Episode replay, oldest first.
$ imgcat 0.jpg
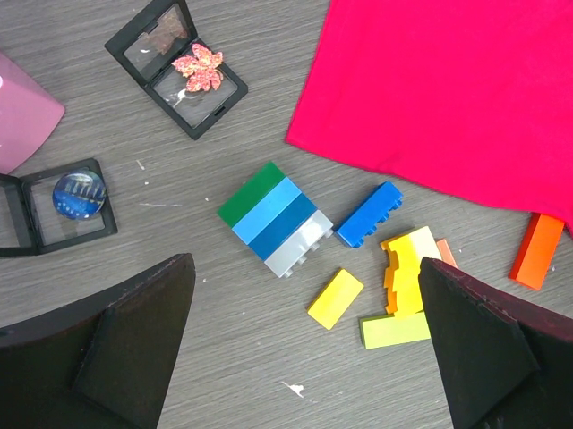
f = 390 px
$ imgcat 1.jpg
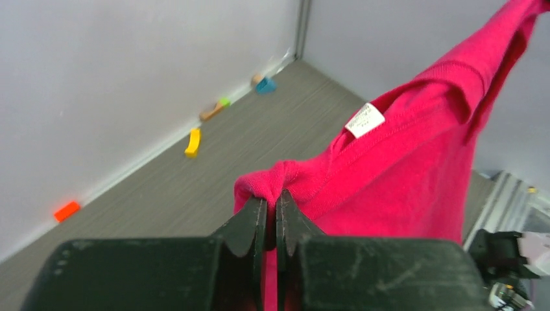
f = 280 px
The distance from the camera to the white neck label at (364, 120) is 176 millimetres.
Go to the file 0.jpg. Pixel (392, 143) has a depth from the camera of 357 millimetres.
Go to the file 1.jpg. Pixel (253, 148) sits 779 millimetres from the camera.
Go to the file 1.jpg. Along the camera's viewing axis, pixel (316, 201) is 153 millimetres out.
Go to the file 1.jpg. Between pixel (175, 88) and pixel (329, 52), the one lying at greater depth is pixel (329, 52).
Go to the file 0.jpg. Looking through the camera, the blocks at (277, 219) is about 324 millimetres away.
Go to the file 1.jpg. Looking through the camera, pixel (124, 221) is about 649 millimetres away.
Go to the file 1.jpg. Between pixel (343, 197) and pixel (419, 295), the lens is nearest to pixel (419, 295).
